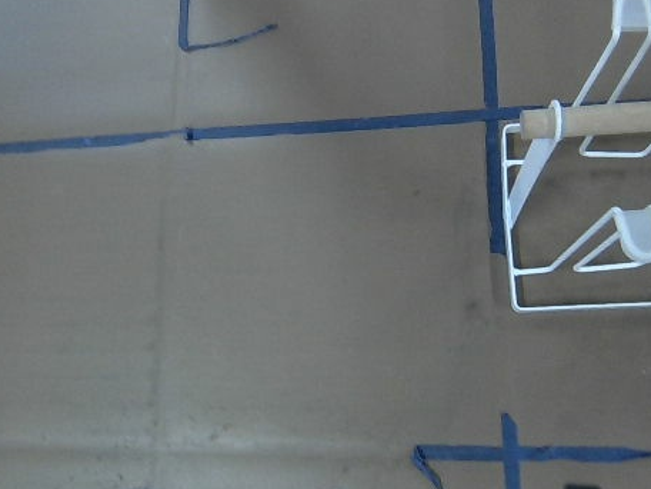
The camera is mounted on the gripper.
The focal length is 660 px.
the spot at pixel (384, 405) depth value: 45.9 centimeters
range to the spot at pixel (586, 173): 46.9 centimeters
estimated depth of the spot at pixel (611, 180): 46.5 centimeters
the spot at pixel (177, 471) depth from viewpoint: 47.4 centimeters
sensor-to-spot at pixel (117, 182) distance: 53.1 centimeters
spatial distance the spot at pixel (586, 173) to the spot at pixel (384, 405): 21.5 centimeters
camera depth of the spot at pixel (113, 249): 51.9 centimeters
